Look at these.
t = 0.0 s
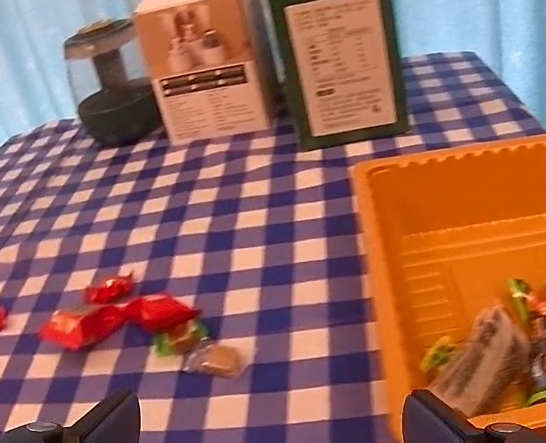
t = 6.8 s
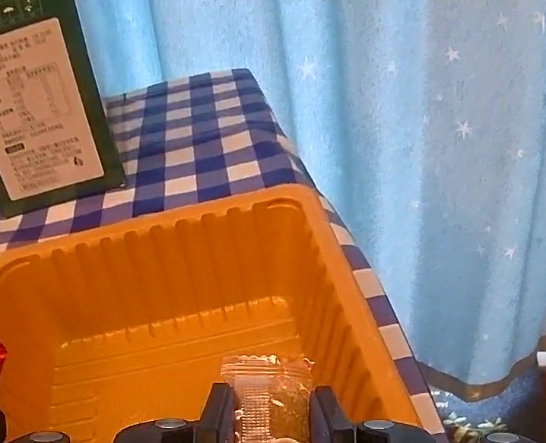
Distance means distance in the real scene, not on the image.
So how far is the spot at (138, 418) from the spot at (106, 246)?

Roughly 4.2 in

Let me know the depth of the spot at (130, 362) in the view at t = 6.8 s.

Roughly 13.3 in

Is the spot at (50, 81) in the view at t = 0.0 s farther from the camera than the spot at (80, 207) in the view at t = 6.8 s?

Yes

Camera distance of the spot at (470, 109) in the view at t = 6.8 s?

Roughly 29.6 in

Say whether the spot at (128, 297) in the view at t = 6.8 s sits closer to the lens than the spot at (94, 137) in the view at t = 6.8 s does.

Yes

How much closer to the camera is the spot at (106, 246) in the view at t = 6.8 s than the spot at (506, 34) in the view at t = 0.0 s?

19.4 in

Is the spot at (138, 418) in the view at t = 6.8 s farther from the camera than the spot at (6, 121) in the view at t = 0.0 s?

No

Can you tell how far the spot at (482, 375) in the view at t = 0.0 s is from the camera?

Roughly 12.2 in

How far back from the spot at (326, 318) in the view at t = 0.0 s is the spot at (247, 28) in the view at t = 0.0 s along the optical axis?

Roughly 8.7 in

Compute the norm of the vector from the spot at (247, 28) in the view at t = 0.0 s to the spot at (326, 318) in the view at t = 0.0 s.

Roughly 14.9 in

